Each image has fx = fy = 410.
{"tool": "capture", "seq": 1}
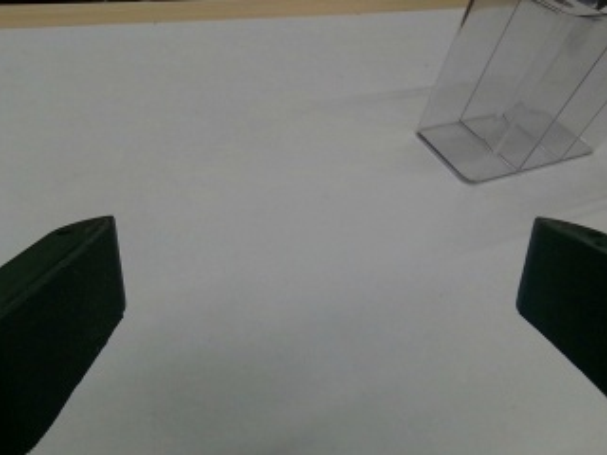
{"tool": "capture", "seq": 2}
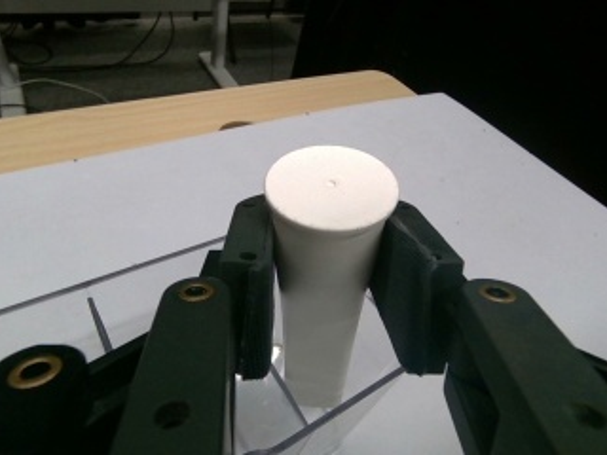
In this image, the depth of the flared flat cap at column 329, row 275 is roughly four inches.
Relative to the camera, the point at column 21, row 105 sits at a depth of fifty inches.
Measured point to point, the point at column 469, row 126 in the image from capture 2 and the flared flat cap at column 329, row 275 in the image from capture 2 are fifteen inches apart.
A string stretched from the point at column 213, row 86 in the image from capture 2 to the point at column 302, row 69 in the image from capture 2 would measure seventeen inches.
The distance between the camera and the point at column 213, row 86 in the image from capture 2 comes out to sixty-three inches.
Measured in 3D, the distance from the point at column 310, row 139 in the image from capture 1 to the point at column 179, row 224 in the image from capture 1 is four inches.
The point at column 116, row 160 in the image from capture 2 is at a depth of twelve inches.
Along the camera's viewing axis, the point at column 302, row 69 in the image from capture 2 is fifty-three inches out.
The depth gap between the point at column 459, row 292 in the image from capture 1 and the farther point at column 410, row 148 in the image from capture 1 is three inches.
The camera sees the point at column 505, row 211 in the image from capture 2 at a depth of fourteen inches.
